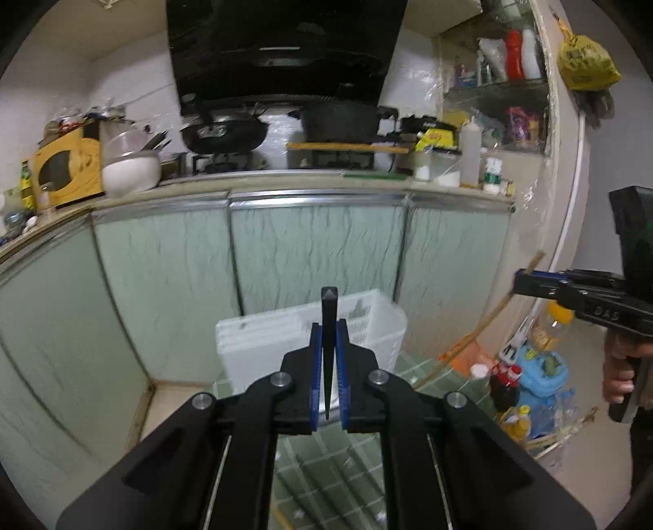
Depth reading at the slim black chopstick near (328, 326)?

roughly 4.4 in

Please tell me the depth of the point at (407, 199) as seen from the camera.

roughly 24.0 in

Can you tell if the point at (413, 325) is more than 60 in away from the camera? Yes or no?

no

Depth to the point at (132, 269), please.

roughly 22.1 in

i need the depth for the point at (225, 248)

roughly 23.4 in

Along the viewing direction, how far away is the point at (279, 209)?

roughly 22.8 in

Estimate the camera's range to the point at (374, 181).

roughly 23.3 in

